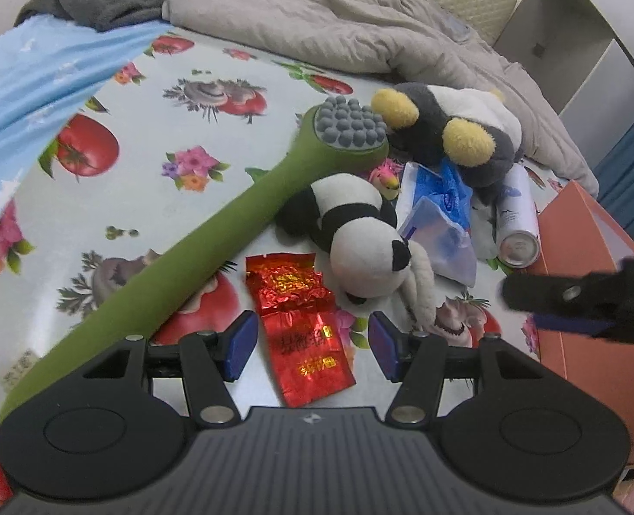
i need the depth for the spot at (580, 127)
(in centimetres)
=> About 142.9 cm.
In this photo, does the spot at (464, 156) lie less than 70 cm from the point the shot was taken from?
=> Yes
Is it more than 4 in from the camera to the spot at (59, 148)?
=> Yes
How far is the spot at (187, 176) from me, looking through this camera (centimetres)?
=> The depth is 25.2 cm.
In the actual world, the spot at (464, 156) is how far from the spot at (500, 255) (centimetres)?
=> 13.5 cm or so.
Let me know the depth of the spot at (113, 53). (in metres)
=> Its depth is about 0.307 m.
